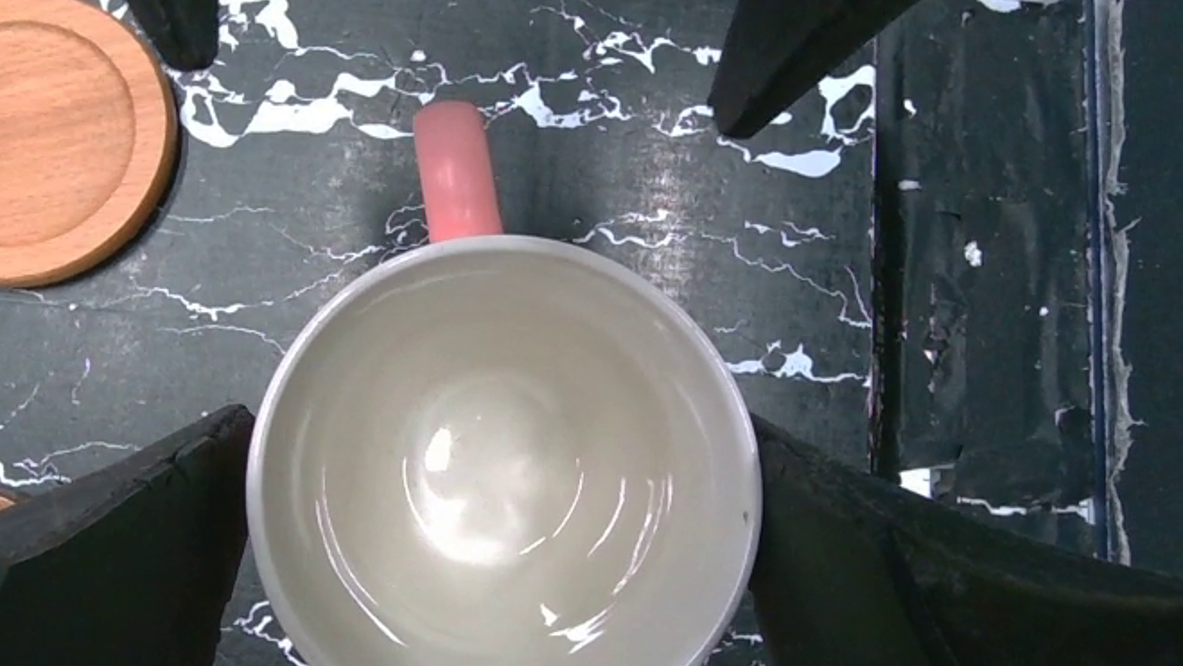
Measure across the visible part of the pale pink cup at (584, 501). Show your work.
True size ≈ 7.9 cm
Opposite edges: (295, 342), (744, 590)
Apparent size = √((744 − 295)² + (590 − 342)²) = 513 px
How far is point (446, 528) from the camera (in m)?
0.14
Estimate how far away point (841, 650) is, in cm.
10.0
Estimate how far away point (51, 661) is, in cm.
8.0
